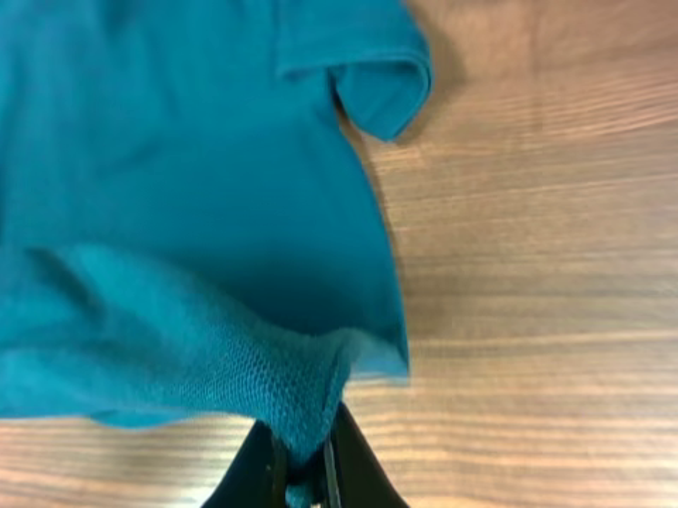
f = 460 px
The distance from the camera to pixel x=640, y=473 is 277 millimetres.
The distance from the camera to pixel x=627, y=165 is 282 millimetres.
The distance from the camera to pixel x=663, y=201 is 277 millimetres.
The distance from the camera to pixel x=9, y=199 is 406 millimetres.
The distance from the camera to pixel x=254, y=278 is 340 millimetres.
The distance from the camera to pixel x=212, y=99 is 353 millimetres.
